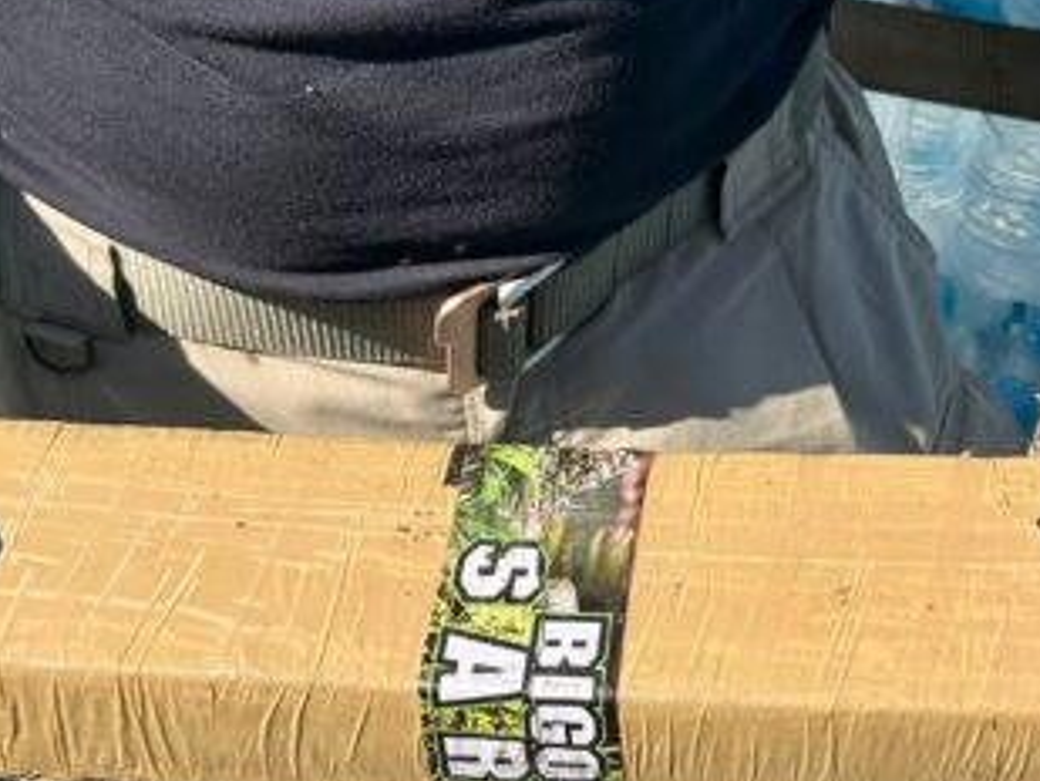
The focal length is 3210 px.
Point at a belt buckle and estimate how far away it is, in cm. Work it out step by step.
Pixel: (489, 331)
Endpoints: (452, 392), (550, 260)
Size in the image = √((550 - 452)² + (392 - 260)²) = 164 px
Real size ≈ 6.6 cm
Depth = focal length × real size / size in the image = 3210 × 6.6 / 164 = 129.2 cm
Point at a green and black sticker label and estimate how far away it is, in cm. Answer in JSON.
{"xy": [533, 627], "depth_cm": 114.1}
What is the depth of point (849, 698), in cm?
111.3
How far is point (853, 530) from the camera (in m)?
1.170
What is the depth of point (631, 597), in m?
1.149
